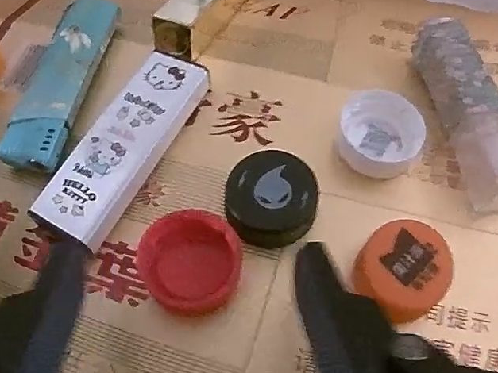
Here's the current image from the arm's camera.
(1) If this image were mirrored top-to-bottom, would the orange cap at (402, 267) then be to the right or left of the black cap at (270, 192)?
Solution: right
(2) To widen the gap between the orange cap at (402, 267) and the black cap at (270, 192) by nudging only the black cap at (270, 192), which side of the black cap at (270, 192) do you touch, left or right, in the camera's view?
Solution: right
